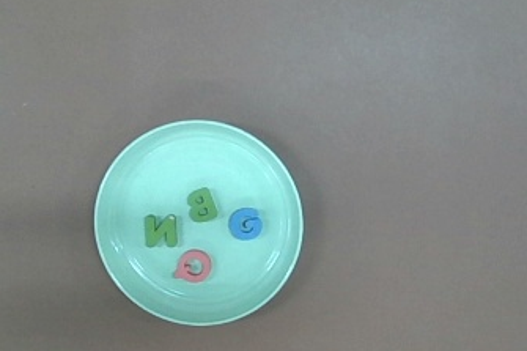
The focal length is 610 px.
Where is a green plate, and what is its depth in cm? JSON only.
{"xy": [197, 208], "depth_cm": 59.4}
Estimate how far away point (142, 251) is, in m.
0.601
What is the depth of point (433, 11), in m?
0.570
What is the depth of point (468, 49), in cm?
57.5
